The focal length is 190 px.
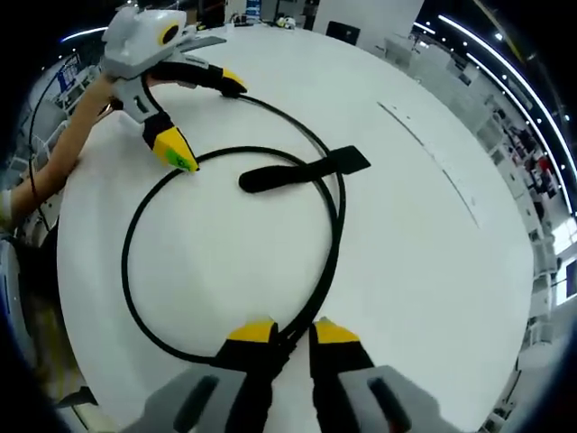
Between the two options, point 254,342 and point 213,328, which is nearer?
point 254,342

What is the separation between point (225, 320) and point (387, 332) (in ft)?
0.426

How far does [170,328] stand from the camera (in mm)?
108

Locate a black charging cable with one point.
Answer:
[337,236]

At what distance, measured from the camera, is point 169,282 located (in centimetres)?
12.1

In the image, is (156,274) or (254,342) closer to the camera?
(254,342)

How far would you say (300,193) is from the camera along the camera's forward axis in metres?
0.167

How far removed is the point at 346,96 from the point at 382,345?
36.5 centimetres

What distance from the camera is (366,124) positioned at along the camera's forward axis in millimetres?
233

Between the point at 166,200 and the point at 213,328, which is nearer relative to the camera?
the point at 213,328

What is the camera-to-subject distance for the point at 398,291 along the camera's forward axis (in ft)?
0.471

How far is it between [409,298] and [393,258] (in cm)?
4.2

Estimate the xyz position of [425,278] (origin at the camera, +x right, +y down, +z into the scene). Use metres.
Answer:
(0.137, 0.049, 0.153)

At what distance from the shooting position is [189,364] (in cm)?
9.9

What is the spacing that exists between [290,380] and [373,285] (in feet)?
0.330

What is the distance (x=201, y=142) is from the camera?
0.582ft

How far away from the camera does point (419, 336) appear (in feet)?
0.422

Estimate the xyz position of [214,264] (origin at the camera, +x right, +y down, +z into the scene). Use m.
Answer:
(-0.057, 0.026, 0.133)

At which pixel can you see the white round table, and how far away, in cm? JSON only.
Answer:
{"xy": [433, 234], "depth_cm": 17.5}
